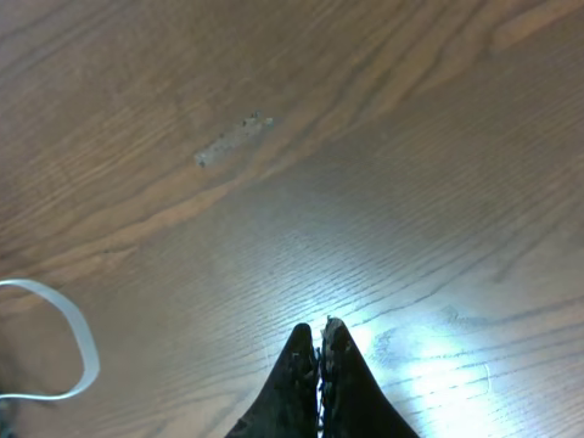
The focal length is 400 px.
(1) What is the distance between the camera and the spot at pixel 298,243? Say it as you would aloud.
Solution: three hundred seventy millimetres
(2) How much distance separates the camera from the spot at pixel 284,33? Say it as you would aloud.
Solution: three hundred thirty-five millimetres
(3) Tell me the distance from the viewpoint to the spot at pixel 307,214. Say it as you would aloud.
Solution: three hundred sixty-three millimetres
